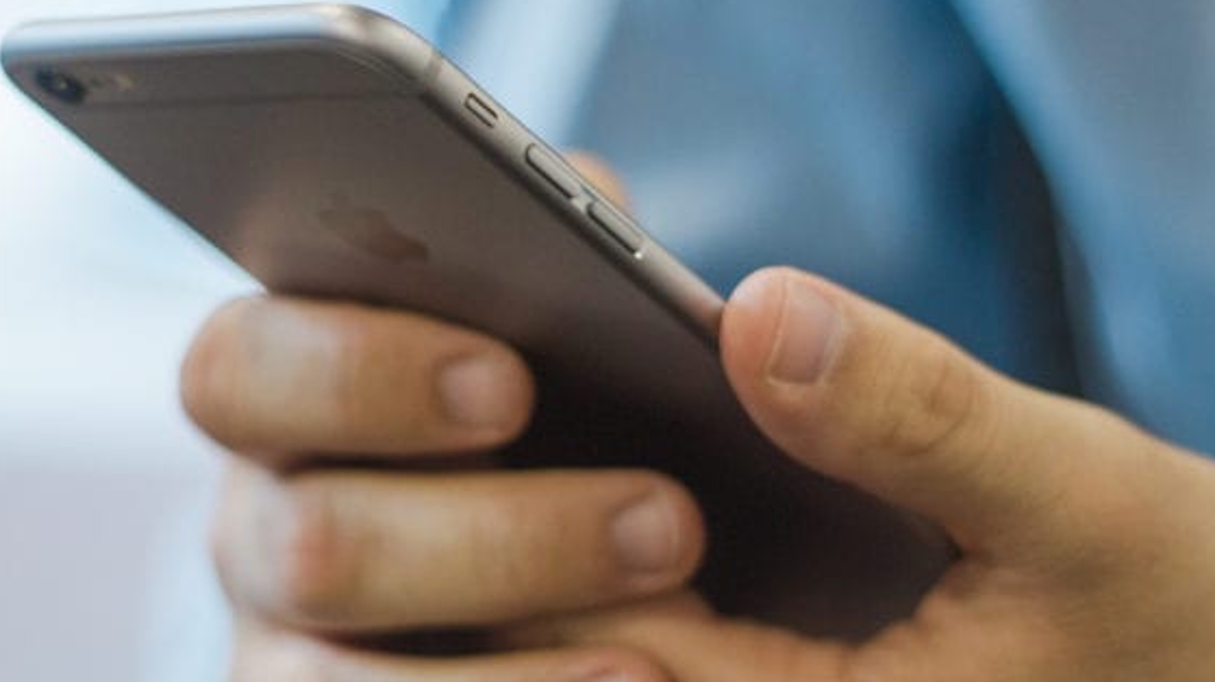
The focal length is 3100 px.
- For this image, determine the depth of the smartphone.
- About 0.334 m
